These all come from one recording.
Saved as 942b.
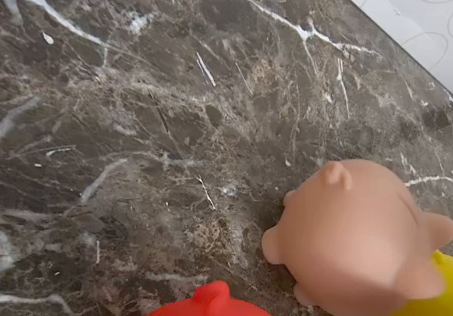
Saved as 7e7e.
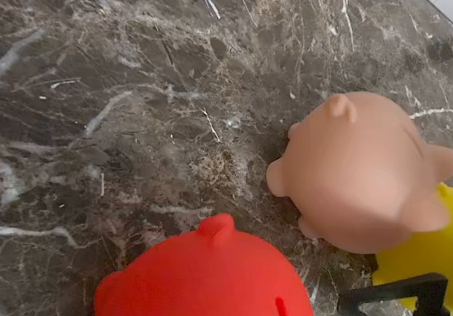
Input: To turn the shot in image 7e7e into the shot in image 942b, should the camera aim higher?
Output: yes
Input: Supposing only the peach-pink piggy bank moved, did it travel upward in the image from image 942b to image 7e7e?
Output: yes
